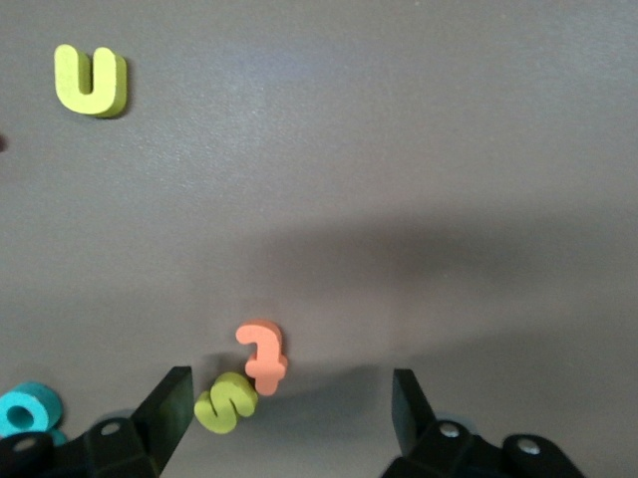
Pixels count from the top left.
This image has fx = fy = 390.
For the fingers to point straight at the teal letter located at 25,412, how much horizontal and vertical travel is needed, in cm? Roughly is fine.
left: 12 cm and down: 2 cm

